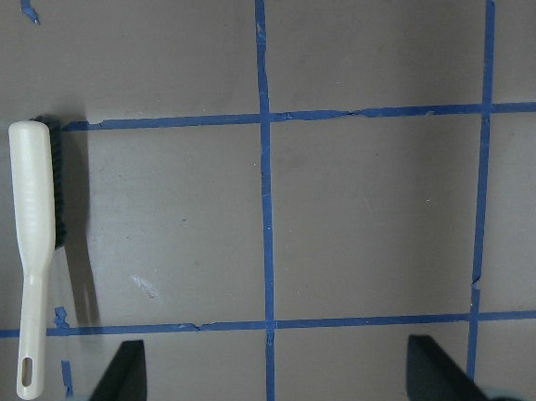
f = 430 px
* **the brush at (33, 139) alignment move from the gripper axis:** Left 8.4in; up 3.2in.
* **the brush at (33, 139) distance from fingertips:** 13.9in.
